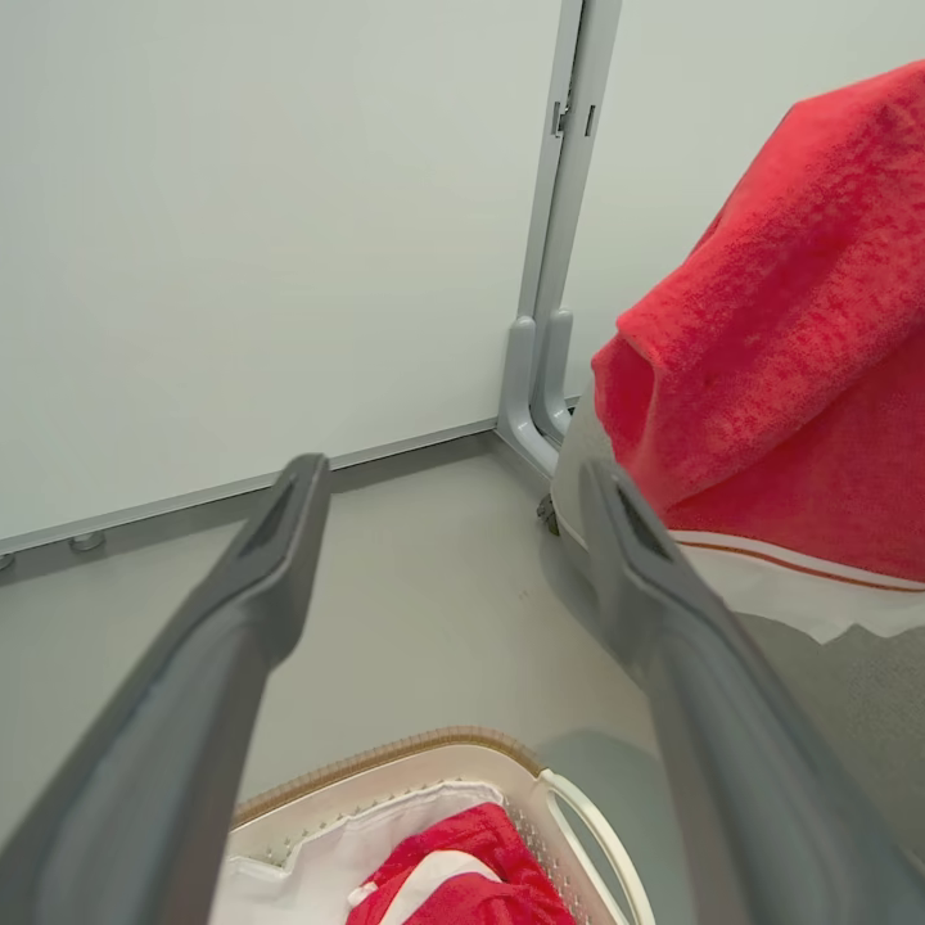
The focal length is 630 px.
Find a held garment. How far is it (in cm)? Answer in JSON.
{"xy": [872, 346], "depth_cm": 19.7}
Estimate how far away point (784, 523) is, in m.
0.258
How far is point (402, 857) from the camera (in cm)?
44.5
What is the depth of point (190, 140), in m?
0.546
